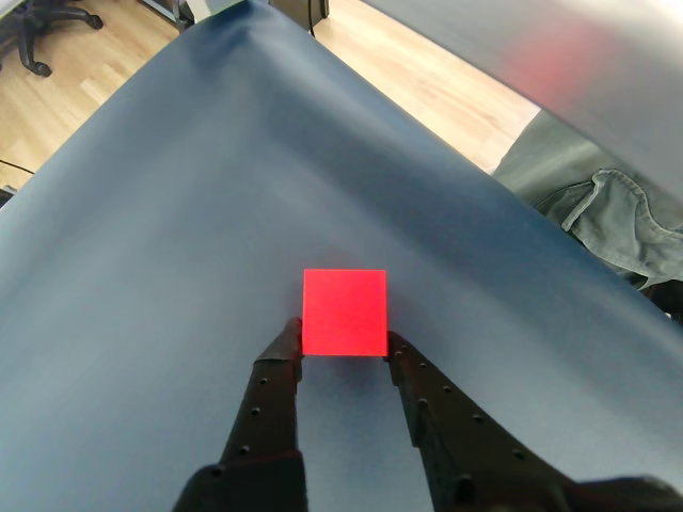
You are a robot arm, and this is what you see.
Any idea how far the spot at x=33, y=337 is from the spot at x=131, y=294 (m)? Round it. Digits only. 0.07
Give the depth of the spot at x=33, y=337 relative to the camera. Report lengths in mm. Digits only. 158
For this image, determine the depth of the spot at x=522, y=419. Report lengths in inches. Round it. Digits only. 5
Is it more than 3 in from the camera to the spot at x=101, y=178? yes
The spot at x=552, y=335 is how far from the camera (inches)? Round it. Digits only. 6
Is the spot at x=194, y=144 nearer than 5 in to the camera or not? no
